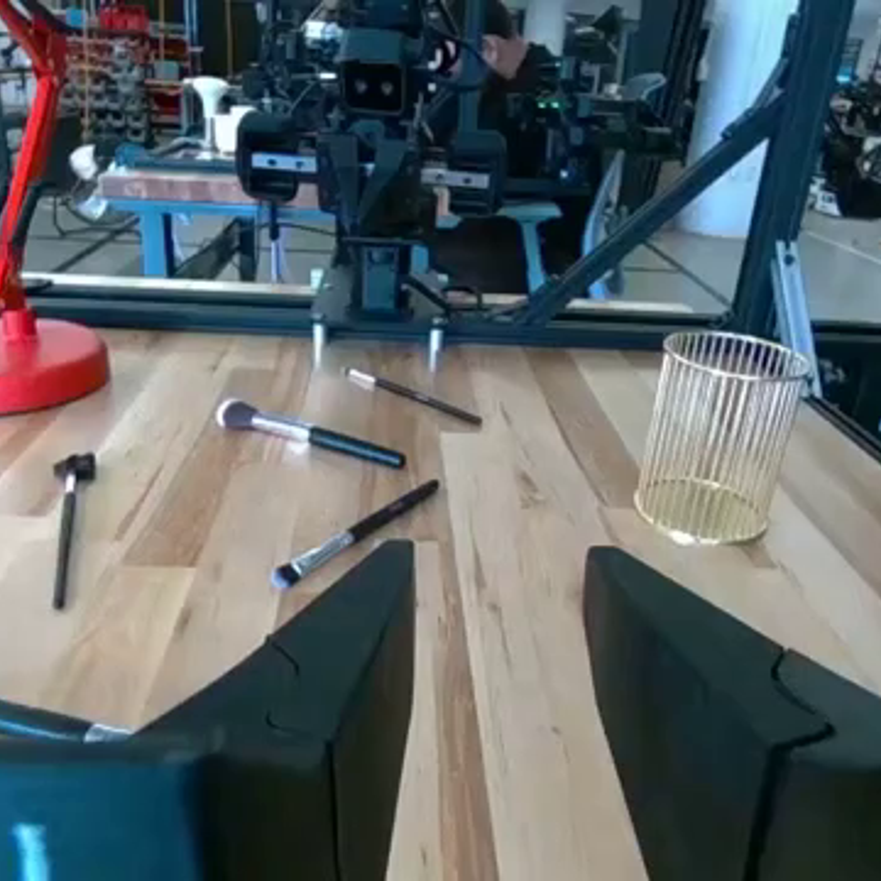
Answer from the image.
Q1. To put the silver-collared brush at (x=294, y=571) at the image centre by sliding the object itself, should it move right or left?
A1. Right.

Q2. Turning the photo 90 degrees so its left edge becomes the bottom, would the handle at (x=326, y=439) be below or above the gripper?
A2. Below.

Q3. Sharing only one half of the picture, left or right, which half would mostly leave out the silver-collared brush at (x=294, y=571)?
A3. Right.

